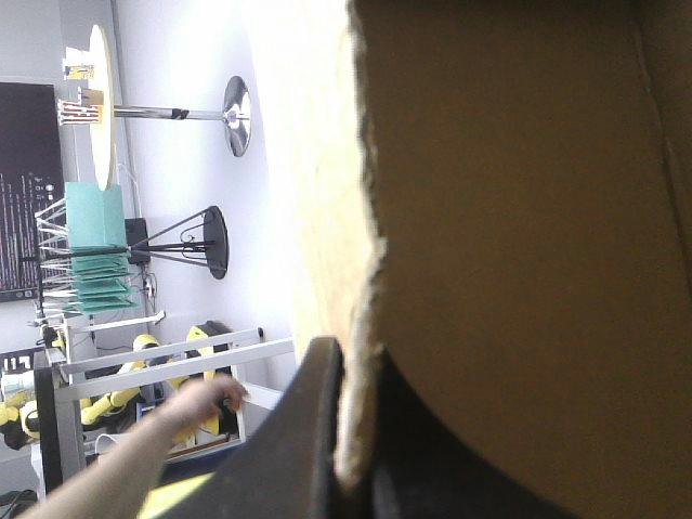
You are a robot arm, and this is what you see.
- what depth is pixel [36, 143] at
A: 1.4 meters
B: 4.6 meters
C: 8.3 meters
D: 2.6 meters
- B
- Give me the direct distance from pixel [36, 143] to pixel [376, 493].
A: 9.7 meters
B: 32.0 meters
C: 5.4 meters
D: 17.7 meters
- C
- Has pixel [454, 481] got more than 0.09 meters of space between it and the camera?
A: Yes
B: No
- B
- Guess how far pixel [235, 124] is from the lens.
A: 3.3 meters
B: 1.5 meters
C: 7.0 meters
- A
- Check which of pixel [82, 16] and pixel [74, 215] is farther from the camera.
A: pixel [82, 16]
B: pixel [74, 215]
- A
